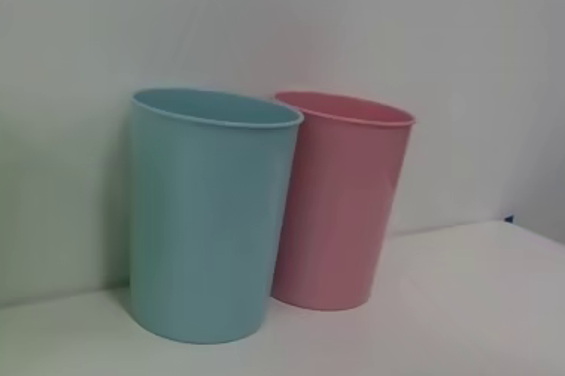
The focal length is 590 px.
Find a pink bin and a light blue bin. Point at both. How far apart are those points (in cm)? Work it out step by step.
Pink bin: at (345, 172), depth ≈ 61.7 cm
Light blue bin: at (209, 194), depth ≈ 52.3 cm
Difference in the image plane ≈ 13.6 cm
Depth difference = 61.7 - 52.3 = 9.4 cm
Distance = √(difference in the image plane² + depth difference²) = √(13.6² + 9.4²) = 16.5 cm
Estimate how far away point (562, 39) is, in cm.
97.6
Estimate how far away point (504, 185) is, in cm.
107.1
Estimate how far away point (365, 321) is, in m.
0.683
